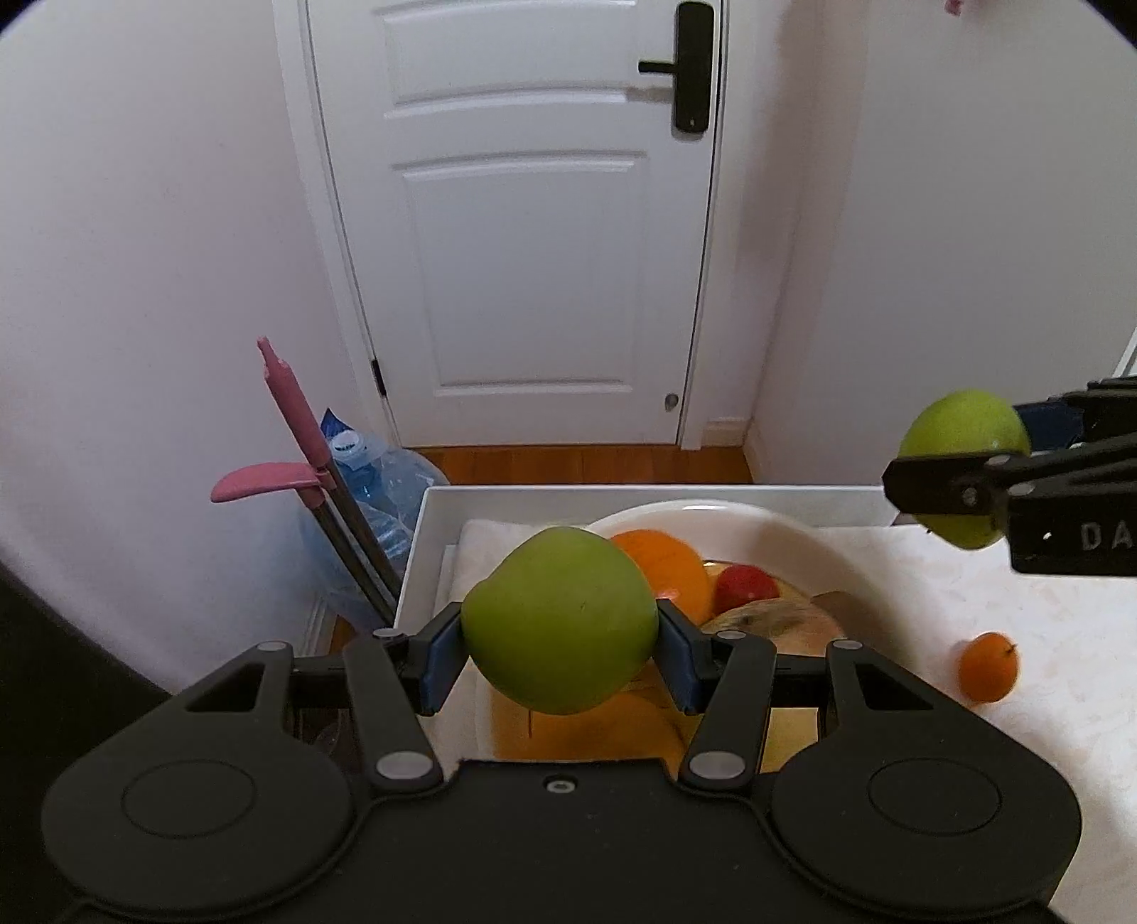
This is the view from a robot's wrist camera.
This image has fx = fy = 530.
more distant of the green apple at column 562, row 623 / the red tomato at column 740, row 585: The red tomato.
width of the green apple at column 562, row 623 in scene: 47 mm.
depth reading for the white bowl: 260 mm.
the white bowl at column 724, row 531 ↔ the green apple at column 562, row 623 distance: 164 mm.
